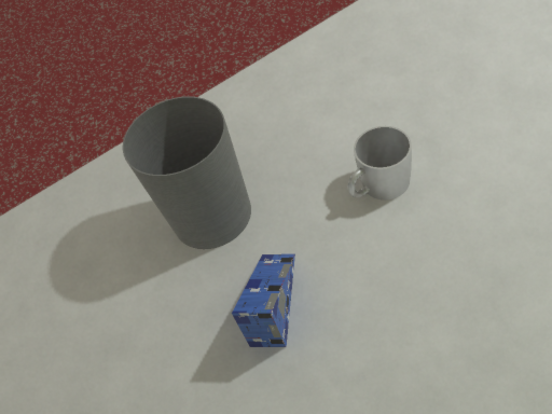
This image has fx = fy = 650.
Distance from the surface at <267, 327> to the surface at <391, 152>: 0.33 metres
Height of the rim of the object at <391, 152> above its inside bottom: 0.07 metres
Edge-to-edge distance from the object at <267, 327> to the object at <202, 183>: 0.05 metres
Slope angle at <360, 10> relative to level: 0 deg
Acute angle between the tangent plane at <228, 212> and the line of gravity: 3 deg
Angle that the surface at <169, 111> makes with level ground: 88 deg
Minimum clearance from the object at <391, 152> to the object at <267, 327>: 0.11 metres
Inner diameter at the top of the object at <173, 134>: 0.13 metres
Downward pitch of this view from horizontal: 51 deg
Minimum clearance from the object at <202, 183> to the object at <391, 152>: 0.14 metres
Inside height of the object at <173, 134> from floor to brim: 0.18 metres
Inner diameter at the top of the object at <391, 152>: 0.07 metres
